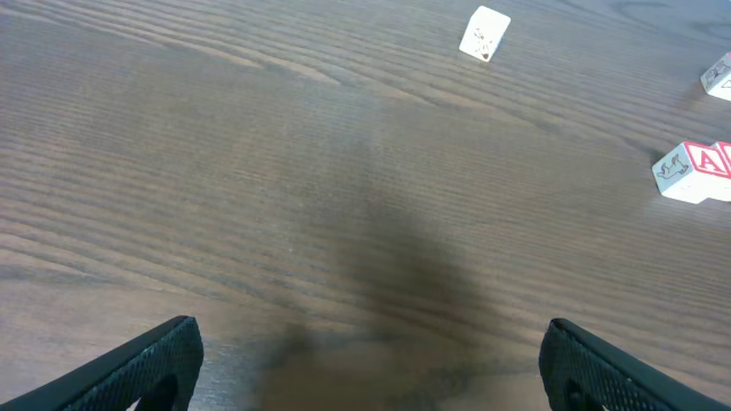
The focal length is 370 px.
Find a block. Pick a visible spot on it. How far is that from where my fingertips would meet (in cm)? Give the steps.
Where the fingertips would meet: at (364, 337), depth ~ 9.5 cm
Block: at (488, 23), depth ~ 31.4 cm
Forward = object depth - fingertip depth = 31.4 - 9.5 = 21.9 cm
Right of the fingertips ~ 10.3 cm
Down from the fingertips ~ -19.0 cm
Straight-line distance = sqrt(forward**2 + right**2 + down**2) = sqrt(21.9**2 + 10.3**2 + (-19.0)**2) = 30.8 cm
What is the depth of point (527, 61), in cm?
34.4
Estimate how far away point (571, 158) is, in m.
0.283
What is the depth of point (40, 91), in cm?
23.7
